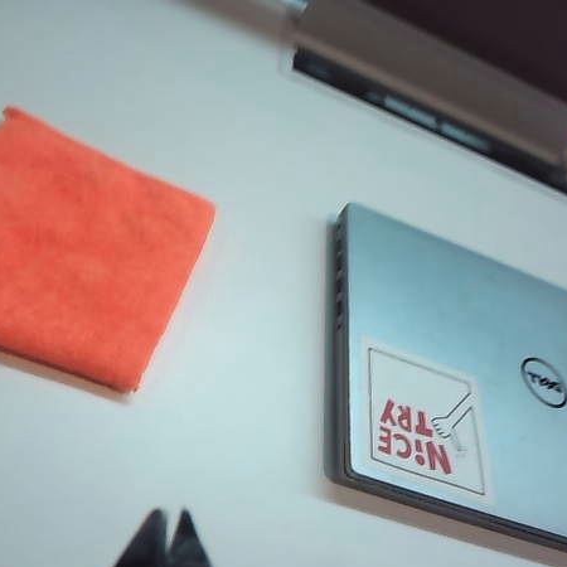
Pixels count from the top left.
Prompt: To switch this shot from landscape to portrait, suppose you rotate it a quarter turn to the left, counterclockwise. Would the laptop then sit below or above the orange rag?
Response: above

Prompt: If the camera image is displayed rotated a half-turn, which side, right or left, would the laptop be on relative to the orange rag?
Response: left

Prompt: Would the laptop have a bigger row number than the orange rag in an image array where row 0 is the top?
Response: yes

Prompt: Turn the image a quarter turn anticlockwise: which of the orange rag or the laptop is then nearer the right-hand edge?
Response: the laptop

